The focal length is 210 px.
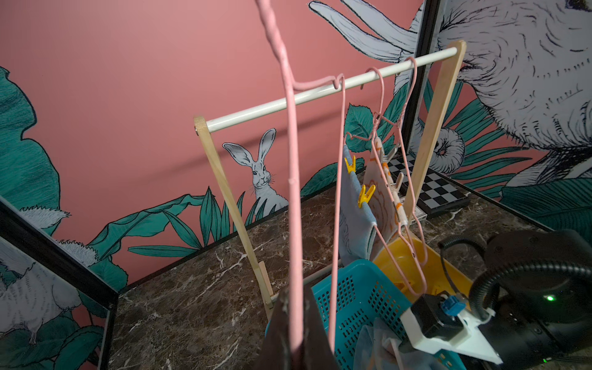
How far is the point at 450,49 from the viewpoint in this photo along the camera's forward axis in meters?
0.34

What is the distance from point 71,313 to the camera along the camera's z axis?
491 mm

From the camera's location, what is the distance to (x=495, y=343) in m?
0.22

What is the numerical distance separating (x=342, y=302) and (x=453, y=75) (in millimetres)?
479

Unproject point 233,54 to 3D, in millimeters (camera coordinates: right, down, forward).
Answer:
(-138, -283, 501)

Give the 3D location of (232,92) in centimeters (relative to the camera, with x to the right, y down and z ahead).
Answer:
(-15.0, -21.1, 53.7)

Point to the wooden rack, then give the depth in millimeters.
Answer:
[227,191], 289 millimeters

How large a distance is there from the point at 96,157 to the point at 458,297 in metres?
0.67

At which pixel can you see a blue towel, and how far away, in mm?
[355,220], 441 mm

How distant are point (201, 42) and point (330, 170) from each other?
573 mm

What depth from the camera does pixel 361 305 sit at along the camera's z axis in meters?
0.48

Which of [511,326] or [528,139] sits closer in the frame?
[511,326]

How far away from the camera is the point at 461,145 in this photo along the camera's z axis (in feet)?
2.51

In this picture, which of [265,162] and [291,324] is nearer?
[291,324]

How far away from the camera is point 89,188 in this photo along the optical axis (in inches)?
18.88

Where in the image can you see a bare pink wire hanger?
(292, 179)

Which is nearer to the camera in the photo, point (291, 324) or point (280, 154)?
point (291, 324)

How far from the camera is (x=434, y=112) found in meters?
0.41

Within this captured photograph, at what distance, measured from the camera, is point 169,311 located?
21.32 inches

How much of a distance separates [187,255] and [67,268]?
27.6 cm
